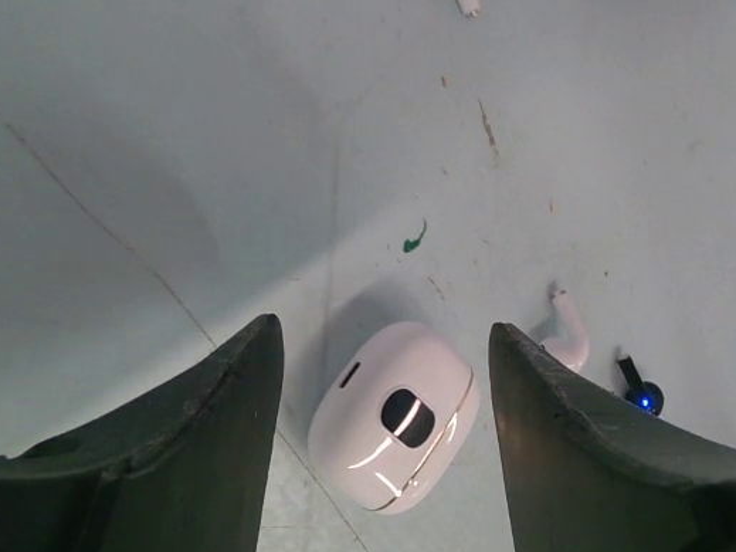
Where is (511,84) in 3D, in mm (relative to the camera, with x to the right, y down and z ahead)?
(50, -66, 207)

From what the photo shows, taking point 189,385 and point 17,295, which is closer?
point 189,385

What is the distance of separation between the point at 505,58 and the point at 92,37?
0.423 feet

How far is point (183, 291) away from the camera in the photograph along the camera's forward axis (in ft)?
0.518

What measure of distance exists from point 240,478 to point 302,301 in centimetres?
6.9

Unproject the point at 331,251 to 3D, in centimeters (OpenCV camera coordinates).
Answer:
(-1.1, -0.7, 17.9)

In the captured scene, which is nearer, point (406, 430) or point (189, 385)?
point (189, 385)

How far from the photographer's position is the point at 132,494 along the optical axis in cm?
6.8

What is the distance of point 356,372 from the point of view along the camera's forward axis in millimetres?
173

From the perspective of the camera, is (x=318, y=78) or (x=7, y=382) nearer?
(x=7, y=382)

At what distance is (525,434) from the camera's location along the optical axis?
107 millimetres

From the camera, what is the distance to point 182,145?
0.503 ft

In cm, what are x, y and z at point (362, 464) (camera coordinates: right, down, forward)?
(-0.1, 5.1, 16.7)

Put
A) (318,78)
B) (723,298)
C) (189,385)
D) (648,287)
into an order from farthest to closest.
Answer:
(723,298)
(648,287)
(318,78)
(189,385)

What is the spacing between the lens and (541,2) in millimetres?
209

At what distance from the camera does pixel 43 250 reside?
140 millimetres

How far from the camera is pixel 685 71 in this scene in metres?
0.258

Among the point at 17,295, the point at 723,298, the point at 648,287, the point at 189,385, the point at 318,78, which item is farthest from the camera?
the point at 723,298

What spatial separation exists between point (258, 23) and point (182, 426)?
11.4cm

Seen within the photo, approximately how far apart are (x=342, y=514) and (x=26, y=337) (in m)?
0.105

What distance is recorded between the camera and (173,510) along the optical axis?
80mm

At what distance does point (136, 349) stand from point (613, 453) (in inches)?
4.69
